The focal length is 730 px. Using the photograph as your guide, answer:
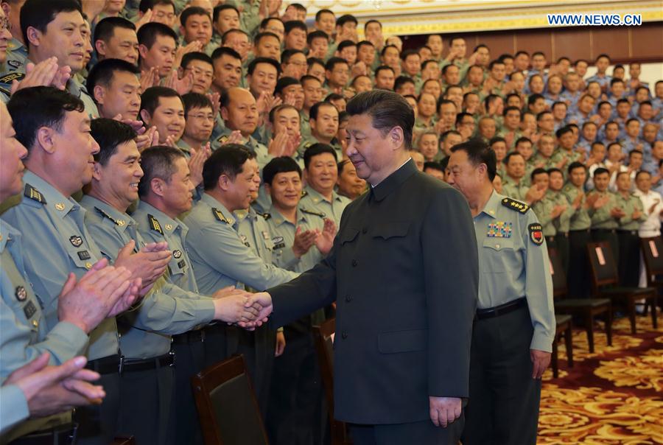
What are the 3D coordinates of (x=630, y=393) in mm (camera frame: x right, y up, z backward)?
(1801, -1026, -4406)

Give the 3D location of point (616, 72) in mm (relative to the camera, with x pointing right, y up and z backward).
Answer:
(3680, 1938, -9469)

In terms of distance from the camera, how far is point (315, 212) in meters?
3.79

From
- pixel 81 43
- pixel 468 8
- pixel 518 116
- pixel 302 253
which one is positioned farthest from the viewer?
pixel 468 8

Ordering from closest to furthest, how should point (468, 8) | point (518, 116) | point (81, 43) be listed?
1. point (81, 43)
2. point (518, 116)
3. point (468, 8)

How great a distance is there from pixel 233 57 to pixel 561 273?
3.04 metres

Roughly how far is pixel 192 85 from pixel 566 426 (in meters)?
2.73

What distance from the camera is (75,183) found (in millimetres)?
1917

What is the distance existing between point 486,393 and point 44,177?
1.93 m

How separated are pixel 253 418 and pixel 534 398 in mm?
1343

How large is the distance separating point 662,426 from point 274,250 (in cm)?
218

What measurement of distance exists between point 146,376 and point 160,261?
50 centimetres

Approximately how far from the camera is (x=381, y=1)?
35.8ft

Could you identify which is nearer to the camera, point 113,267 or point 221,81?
point 113,267

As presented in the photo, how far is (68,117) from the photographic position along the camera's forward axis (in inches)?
74.9

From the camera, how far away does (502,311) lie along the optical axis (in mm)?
2936

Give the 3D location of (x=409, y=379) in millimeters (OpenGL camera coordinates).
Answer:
(208, -419, -1962)

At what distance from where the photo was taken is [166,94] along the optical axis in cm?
326

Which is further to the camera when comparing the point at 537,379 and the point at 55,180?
the point at 537,379

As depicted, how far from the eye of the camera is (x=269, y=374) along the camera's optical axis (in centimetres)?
307

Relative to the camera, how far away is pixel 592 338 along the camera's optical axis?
557 cm

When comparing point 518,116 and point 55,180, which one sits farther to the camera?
point 518,116

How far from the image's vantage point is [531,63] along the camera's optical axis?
1006cm
